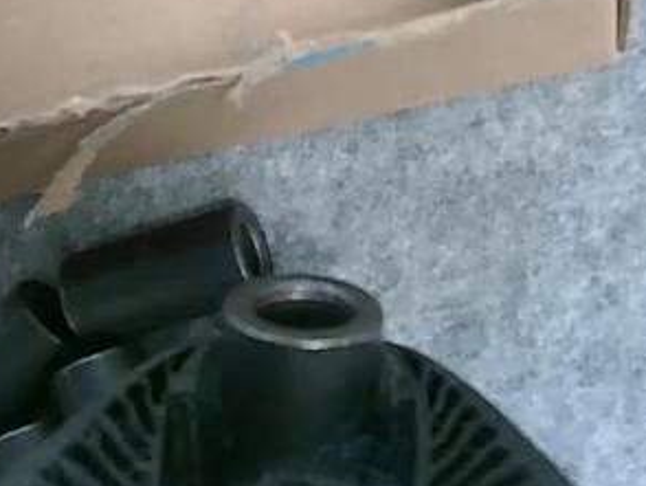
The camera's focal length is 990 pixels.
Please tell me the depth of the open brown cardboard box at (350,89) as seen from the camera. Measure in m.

0.153 m

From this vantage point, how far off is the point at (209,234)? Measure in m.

0.172 m

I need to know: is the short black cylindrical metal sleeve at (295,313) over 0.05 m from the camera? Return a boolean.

true

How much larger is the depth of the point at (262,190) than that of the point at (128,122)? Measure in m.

0.042 m

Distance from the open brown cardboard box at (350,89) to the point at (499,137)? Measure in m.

0.035 m

